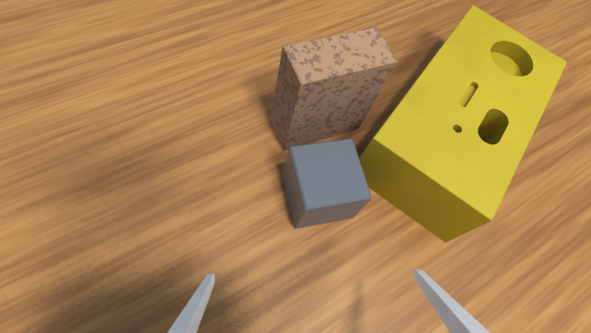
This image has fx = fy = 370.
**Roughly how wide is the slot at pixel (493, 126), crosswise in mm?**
Roughly 13 mm.

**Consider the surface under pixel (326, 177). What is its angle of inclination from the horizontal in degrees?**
Roughly 0°.

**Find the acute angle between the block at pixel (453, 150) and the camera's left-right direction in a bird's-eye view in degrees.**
Roughly 54°.

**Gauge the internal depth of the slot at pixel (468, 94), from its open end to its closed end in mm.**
Roughly 3 mm.

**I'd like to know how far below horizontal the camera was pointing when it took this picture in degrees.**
Roughly 63°.

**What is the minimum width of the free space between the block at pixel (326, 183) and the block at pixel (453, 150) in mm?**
Roughly 6 mm.

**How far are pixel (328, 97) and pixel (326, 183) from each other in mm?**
Roughly 45 mm.

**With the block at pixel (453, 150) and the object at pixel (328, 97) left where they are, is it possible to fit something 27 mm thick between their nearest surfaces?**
No.

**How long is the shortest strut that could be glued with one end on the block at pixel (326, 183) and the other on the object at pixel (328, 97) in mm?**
Roughly 15 mm.

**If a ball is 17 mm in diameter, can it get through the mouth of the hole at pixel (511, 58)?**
Yes.

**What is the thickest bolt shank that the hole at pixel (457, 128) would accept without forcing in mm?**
Roughly 5 mm.

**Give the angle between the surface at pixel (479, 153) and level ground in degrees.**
Roughly 0°.

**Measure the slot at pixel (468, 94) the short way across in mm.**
Roughly 5 mm.

